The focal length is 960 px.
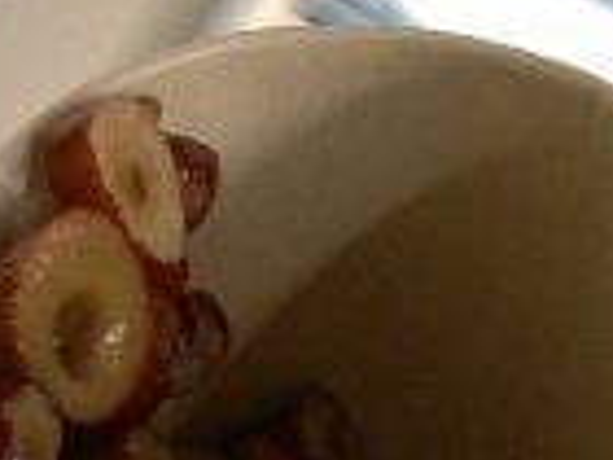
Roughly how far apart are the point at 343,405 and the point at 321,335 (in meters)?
0.01

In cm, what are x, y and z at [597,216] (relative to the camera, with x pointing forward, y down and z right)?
(10.1, -0.1, 3.0)

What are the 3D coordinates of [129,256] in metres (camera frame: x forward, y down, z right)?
(0.089, 0.003, -0.017)

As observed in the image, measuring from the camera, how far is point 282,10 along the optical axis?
1.48 m

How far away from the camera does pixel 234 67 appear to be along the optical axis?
100mm

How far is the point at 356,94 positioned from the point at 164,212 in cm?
2.7

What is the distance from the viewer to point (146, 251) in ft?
0.30

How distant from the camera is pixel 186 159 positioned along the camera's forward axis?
10.0 centimetres

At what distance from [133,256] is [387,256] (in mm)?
45

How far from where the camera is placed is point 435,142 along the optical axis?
11.1 cm

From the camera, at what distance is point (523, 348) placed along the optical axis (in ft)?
0.40

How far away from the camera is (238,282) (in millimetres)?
123

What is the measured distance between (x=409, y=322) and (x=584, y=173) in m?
0.04

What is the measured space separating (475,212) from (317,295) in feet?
0.08

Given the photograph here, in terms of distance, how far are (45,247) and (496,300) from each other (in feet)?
0.20

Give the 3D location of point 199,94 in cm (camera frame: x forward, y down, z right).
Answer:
(10.1, -1.4, -1.1)

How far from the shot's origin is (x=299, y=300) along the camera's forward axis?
13.0 centimetres

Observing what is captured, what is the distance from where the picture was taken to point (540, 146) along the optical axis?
104 mm
